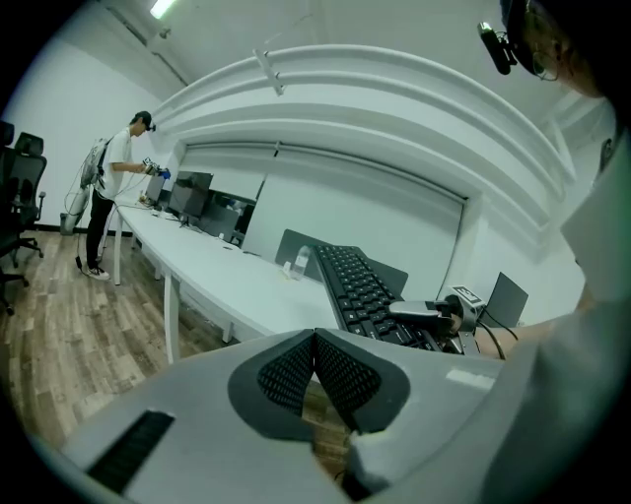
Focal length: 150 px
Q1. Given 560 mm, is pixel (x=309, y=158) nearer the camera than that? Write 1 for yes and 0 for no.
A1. 0

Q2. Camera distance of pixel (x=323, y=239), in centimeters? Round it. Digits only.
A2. 118

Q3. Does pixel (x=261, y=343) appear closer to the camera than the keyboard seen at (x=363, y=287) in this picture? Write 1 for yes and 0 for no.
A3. 1

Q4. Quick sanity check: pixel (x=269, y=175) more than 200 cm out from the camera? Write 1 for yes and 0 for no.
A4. 0

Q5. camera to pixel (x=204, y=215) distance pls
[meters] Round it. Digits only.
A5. 1.08

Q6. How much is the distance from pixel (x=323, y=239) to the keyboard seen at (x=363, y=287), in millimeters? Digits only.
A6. 922

